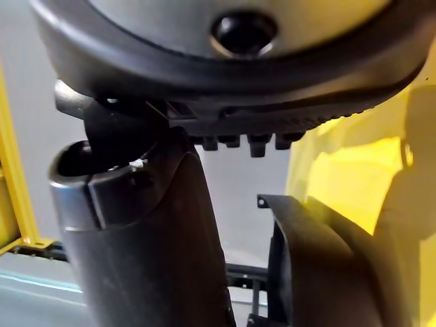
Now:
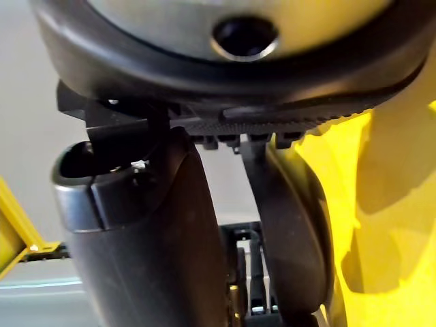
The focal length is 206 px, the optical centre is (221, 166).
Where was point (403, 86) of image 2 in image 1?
on the gripper
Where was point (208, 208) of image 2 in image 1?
on the gripper
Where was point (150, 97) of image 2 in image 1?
on the gripper
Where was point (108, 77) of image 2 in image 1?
on the gripper
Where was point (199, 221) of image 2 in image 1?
on the gripper
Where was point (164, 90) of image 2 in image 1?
on the gripper
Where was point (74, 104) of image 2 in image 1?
on the gripper
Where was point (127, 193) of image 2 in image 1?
on the gripper
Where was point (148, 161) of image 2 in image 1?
on the gripper
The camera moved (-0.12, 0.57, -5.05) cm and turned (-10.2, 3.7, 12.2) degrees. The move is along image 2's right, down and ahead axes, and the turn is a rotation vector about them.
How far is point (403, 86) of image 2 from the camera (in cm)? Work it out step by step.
Match in image 1: it moves with the camera, so can't triangulate
Depth by eye ≈ 6.1 cm
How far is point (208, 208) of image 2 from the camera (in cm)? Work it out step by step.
Match in image 1: it moves with the camera, so can't triangulate
Depth by eye ≈ 8.4 cm
